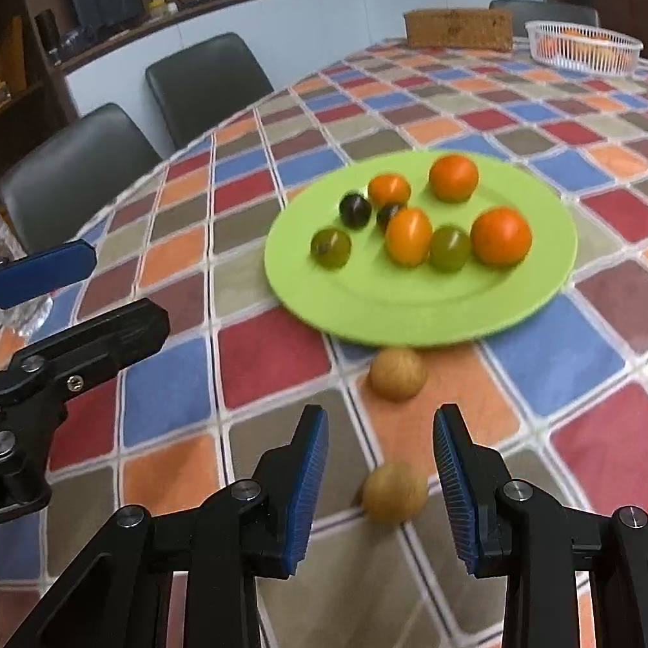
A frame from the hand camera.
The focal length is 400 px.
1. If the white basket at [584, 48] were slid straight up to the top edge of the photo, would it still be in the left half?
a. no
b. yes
a.
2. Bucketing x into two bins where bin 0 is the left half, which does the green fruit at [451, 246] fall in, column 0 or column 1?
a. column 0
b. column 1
b.
